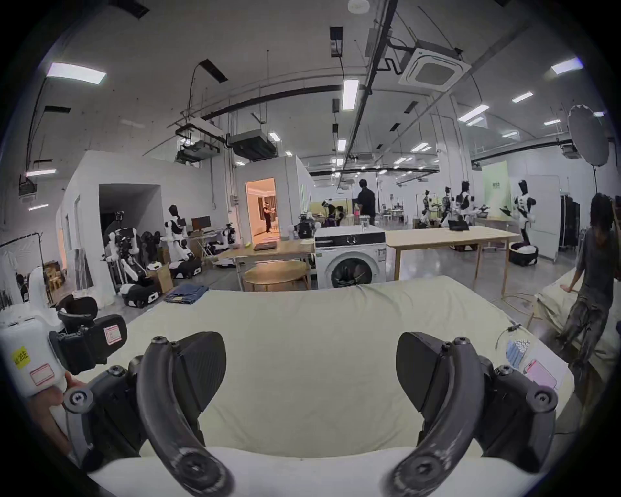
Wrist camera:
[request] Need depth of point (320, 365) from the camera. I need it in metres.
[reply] 0.52
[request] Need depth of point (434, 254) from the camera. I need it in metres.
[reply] 3.45
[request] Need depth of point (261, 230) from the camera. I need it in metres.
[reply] 6.88
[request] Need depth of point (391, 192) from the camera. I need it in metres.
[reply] 7.08
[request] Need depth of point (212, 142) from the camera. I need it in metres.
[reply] 4.92
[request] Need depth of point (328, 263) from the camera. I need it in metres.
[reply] 1.48
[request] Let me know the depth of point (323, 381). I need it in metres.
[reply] 0.45
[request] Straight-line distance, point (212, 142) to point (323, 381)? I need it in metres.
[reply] 6.82
